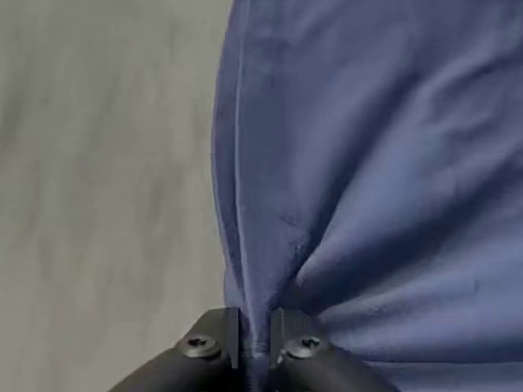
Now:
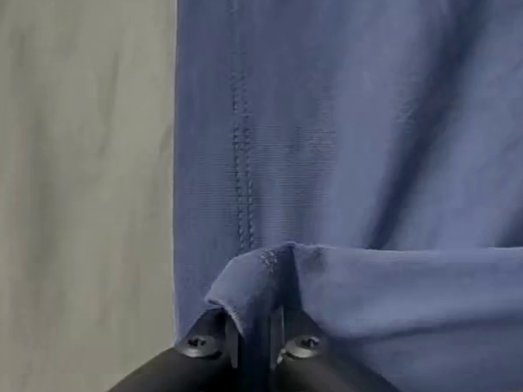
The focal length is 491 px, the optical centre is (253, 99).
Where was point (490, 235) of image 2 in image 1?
out of view
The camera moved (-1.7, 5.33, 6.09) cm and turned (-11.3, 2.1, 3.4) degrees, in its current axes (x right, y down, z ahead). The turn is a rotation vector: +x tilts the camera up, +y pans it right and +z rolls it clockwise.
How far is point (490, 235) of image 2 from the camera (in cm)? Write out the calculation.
Same point in image 1: out of view, so can't triangulate
Estimated depth ≈ 13.2 cm
